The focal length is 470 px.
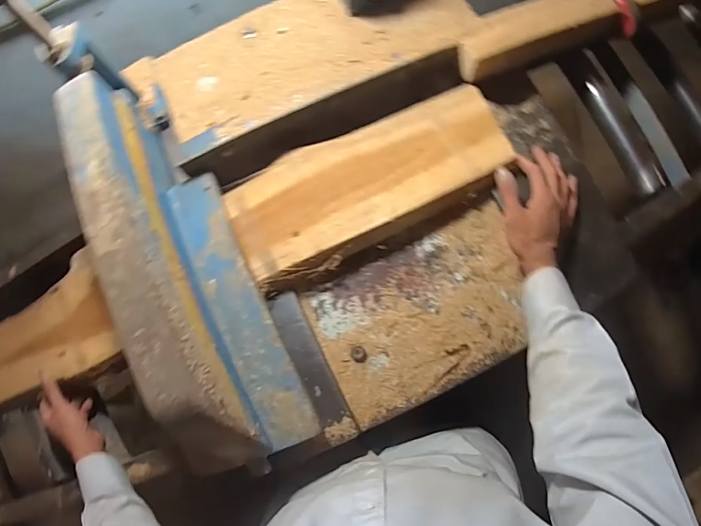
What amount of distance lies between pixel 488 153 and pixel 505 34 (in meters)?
0.176

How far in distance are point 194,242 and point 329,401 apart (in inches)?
10.63

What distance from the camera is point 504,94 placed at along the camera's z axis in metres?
0.686

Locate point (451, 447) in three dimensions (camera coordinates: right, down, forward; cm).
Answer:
(13.6, 24.5, 57.9)

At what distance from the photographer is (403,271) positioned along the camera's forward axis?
0.634 metres

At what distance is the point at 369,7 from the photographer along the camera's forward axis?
0.672 meters

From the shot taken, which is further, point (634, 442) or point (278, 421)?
point (278, 421)

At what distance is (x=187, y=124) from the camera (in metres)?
0.682

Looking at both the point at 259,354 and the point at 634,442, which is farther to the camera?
the point at 259,354

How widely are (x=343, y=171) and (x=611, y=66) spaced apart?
0.572 metres

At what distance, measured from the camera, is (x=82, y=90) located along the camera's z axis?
1.427 ft

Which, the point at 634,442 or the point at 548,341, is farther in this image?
the point at 548,341

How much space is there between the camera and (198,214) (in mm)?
587

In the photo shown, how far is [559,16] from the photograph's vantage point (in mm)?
583

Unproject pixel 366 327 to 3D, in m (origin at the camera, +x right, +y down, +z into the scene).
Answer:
(0.022, 0.086, 0.625)

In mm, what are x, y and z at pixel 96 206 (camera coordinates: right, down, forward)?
(-255, -55, 420)

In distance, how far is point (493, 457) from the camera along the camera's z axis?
578 mm

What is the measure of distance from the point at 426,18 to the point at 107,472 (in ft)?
2.697

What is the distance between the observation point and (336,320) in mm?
628

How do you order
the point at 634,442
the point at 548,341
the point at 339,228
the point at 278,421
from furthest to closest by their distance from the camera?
the point at 339,228 > the point at 278,421 > the point at 548,341 > the point at 634,442

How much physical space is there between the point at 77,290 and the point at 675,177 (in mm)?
966

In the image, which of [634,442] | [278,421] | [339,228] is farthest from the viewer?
[339,228]

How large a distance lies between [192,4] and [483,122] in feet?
2.319
